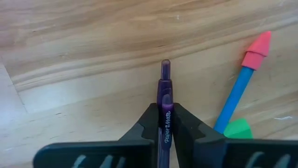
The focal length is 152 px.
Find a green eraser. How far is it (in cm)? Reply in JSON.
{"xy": [240, 128], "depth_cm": 11.3}
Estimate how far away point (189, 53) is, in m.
0.102
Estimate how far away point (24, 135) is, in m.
0.113
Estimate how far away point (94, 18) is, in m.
0.096
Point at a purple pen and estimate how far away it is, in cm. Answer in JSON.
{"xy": [165, 99], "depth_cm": 9.5}
